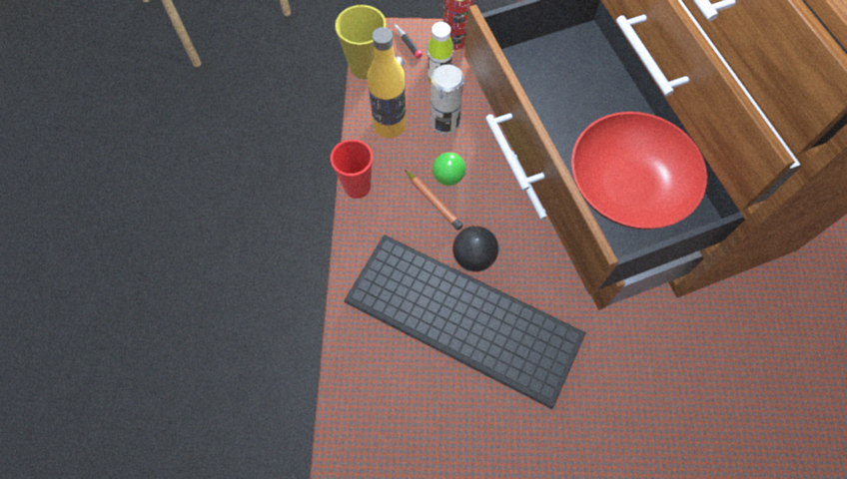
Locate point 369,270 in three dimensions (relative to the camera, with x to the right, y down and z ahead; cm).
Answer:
(-8.7, 5.0, 103.1)

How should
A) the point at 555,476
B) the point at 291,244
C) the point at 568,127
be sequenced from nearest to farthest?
the point at 555,476 < the point at 568,127 < the point at 291,244

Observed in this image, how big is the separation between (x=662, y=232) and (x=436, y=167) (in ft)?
1.221

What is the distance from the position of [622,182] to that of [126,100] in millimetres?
1879

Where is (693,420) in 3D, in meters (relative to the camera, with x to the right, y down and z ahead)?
(0.400, 0.268, 0.954)

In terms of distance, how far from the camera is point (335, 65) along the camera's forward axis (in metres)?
2.286

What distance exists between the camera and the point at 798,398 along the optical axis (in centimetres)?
96.7

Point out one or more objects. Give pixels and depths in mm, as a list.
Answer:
- bowl (638, 170): 952 mm
- marker (434, 201): 1086 mm

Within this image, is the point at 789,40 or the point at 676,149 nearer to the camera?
the point at 789,40

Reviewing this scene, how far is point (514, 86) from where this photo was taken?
88.6cm

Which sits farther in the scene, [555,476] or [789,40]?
[555,476]

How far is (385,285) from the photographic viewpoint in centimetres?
102.4

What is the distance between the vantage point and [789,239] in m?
0.943

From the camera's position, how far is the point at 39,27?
7.724 ft

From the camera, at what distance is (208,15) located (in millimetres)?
2378

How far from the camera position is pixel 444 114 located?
1.094 m

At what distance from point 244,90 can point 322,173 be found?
44.1cm

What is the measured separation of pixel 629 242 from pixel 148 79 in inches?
75.99
